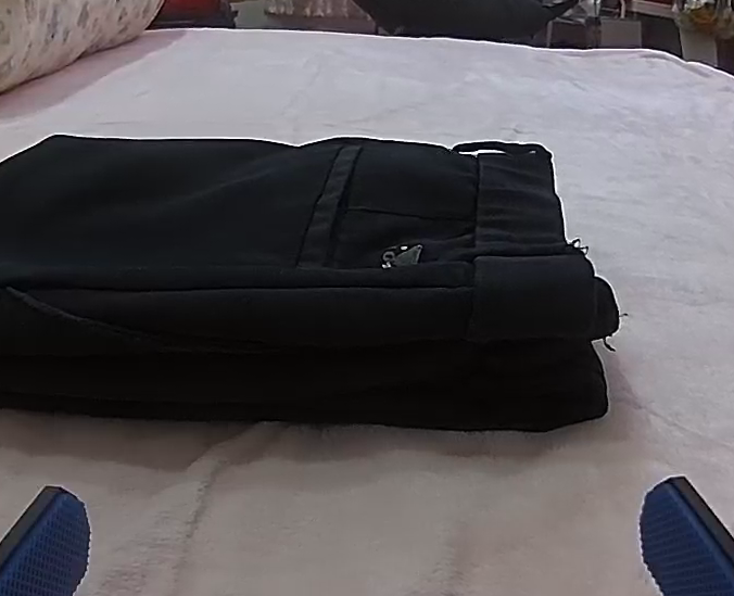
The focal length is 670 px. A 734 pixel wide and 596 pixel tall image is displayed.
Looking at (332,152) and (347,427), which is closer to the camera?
(347,427)

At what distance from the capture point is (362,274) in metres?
0.224

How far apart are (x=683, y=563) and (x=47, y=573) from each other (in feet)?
0.315

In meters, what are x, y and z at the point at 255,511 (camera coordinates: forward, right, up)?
(0.199, -0.034, -0.066)

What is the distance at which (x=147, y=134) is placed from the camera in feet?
1.917

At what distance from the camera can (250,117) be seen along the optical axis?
0.636 metres

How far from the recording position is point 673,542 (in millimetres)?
92

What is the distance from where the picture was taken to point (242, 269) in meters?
0.226

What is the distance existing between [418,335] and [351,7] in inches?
89.27

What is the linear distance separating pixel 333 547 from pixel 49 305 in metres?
0.121

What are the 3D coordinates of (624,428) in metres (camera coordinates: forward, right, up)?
(0.237, 0.097, -0.049)

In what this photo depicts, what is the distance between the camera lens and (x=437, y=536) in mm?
192

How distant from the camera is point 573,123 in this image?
683 mm

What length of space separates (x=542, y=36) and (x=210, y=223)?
1613mm

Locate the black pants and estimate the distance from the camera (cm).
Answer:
(238, 286), 21.9 cm

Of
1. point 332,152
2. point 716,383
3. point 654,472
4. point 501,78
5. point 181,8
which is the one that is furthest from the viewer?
point 181,8

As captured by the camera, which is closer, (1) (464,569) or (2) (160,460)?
(1) (464,569)

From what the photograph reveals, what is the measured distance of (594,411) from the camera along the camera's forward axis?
0.778ft
